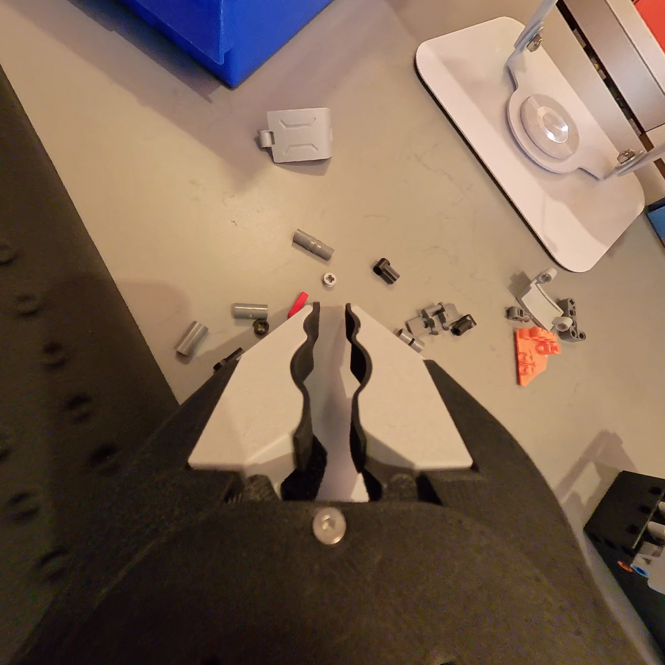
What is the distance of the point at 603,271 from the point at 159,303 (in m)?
0.33

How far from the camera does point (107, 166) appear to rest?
14.0 centimetres

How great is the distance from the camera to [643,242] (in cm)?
26.2

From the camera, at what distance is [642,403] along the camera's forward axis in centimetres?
21.7

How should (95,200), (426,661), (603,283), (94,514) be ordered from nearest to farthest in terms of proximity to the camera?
(426,661) → (94,514) → (95,200) → (603,283)

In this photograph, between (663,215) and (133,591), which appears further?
(663,215)

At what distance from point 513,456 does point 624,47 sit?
55.2cm

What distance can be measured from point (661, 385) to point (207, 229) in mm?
357

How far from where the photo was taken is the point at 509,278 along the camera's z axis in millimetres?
204

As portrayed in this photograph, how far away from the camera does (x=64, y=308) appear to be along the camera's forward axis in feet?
0.35

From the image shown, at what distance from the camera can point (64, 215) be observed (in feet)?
0.40

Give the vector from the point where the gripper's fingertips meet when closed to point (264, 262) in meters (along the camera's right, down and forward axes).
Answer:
(-0.038, -0.024, 0.001)

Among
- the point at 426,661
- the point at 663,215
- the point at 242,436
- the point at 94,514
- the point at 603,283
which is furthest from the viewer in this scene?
the point at 663,215

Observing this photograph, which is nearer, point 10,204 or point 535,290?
point 10,204

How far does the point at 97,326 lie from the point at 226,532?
106mm

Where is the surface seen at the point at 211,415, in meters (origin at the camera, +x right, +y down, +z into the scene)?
(-0.032, 0.022, 0.074)

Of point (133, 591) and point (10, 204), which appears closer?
point (133, 591)

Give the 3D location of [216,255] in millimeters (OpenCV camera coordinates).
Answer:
(-61, -40, 147)

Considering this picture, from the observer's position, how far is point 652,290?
0.25m

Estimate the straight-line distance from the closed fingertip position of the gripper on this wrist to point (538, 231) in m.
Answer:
0.18

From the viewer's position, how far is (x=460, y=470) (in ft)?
0.21

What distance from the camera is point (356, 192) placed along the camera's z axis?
18.1 centimetres

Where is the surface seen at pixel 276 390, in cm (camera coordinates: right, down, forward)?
(-1.7, 1.7, 8.2)

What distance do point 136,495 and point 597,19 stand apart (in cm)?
59.8

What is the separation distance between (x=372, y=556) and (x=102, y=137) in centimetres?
20.8

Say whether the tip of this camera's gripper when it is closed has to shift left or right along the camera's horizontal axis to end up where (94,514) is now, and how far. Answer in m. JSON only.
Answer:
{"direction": "left", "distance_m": 0.083}

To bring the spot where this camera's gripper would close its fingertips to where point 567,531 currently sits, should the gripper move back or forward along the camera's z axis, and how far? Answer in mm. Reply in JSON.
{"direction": "back", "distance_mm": 100}
